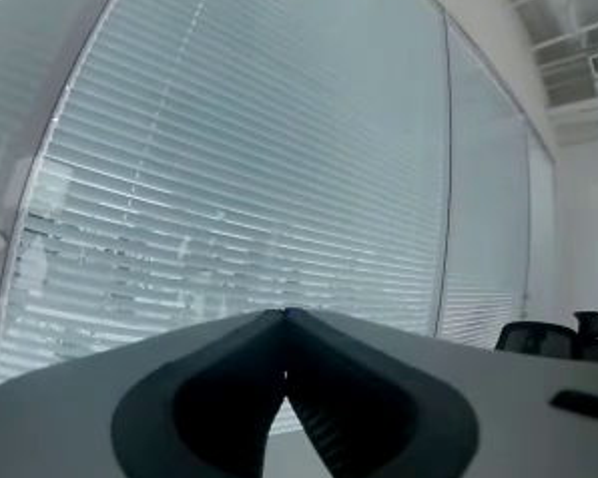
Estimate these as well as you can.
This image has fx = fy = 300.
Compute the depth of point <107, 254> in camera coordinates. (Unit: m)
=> ~0.425m
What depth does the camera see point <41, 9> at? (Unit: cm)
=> ~29.9cm
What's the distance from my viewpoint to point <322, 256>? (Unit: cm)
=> ~67.1cm
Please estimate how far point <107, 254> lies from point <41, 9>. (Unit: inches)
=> ~16.5in
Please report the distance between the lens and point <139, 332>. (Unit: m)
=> ~0.461m
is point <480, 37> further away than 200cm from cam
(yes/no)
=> no
